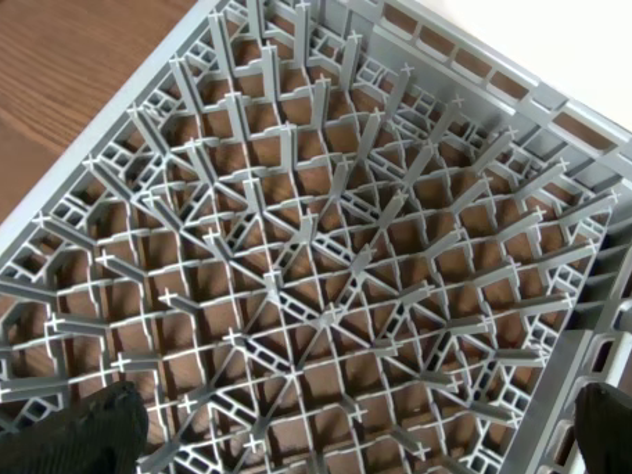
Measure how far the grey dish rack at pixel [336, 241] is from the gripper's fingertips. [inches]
13.5

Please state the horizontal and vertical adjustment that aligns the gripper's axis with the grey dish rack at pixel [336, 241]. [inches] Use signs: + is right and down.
-0.8, 4.4

